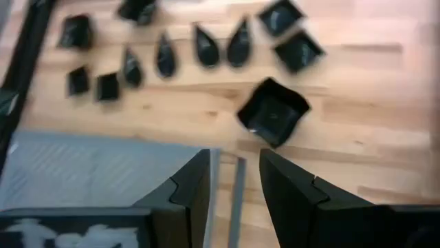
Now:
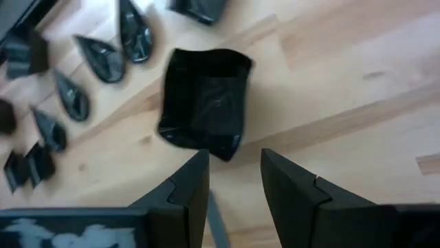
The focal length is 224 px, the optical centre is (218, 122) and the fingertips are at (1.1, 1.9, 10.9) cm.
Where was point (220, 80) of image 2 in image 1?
[281, 104]
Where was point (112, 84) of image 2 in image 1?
[203, 66]
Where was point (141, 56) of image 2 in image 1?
[235, 62]
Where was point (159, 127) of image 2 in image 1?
[240, 113]
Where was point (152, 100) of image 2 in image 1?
[230, 93]
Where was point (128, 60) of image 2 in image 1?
[223, 59]
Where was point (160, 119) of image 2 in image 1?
[240, 109]
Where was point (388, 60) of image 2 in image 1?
[367, 139]
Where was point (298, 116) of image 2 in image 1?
[315, 144]
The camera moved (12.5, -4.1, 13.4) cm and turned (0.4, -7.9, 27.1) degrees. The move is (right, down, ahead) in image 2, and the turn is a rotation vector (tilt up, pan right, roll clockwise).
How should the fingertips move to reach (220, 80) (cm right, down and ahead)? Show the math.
Same point in image 1: (281, 104)
Lens distortion: small
Corrected for the turn = (281, 104) rotated by (-0.4, 7.9, -27.1) degrees = (299, 69)
Disparity in x = 299 - 220 = 79 px
Pixels from centre = 299 - 218 = 81 px
Depth = (focal length × move right - pixels from centre × move ahead) / disparity = (224 × 12.5 - 81 × 13.4) / 79 = (2800 - 1085.4) / 79 = 1714.6 / 79 = 21.7 cm
Right of the camera = (x - centre x) × depth / focal length = (220 - 218) × 21.7 / 224 = 0.2 cm
Down from the camera = (y - centre y) × depth / focal length = (80 - 122) × 21.7 / 224 = -4.1 cm
Offset = (right, down, depth) - fingertips = (0.2, -4.1, 21.7) - (1.1, 1.9, 10.9) = (-0.9, -6.0, 10.8) cm
Between the fingers? no
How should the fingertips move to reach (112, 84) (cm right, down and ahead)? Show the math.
Same point in image 1: (203, 66)
Lens distortion: small
Corrected for the turn = (203, 66) rotated by (-0.4, 7.9, -27.1) degrees = (209, 74)
Disparity in x = 209 - 112 = 97 px
Pixels from centre = 209 - 218 = -9 px
Depth = (focal length × move right - pixels from centre × move ahead) / disparity = (224 × 12.5 - (-9) × 13.4) / 97 = (2800 - (-120.6)) / 97 = 2920.6 / 97 = 30.1 cm
Right of the camera = (x - centre x) × depth / focal length = (112 - 218) × 30.1 / 224 = -14.2 cm
Down from the camera = (y - centre y) × depth / focal length = (84 - 122) × 30.1 / 224 = -5.1 cm
Offset = (right, down, depth) - fingertips = (-14.2, -5.1, 30.1) - (1.1, 1.9, 10.9) = (-15.3, -7.0, 19.2) cm
Between the fingers? no
